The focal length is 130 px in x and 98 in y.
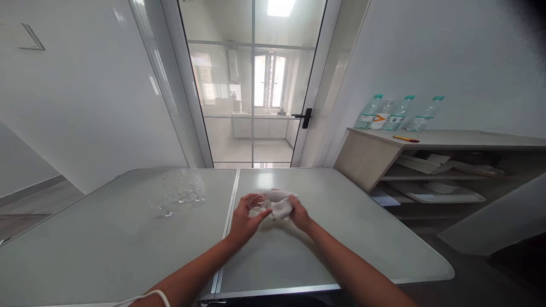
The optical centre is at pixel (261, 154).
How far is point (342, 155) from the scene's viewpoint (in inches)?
31.54

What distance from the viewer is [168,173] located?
0.728 meters

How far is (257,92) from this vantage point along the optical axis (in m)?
2.947

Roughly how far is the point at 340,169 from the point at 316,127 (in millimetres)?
398

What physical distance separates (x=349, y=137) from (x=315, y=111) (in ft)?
1.041

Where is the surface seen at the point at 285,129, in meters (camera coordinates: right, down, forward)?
(0.538, -0.746, 3.022)

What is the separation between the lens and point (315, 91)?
0.818 metres

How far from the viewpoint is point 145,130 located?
149.8cm

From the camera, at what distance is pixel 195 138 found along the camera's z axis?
0.963m

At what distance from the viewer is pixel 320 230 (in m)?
0.359

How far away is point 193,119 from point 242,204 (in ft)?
2.698

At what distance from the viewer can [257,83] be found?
114.61 inches

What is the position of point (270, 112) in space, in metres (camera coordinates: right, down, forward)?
(0.196, -1.292, 3.067)

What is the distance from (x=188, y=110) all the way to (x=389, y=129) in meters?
1.183

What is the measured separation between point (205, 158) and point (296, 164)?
2.507 feet

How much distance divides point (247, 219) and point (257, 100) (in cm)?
330.9

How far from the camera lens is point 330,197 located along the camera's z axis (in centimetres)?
73.6

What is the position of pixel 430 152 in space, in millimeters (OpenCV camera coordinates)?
(877, -12, 688)
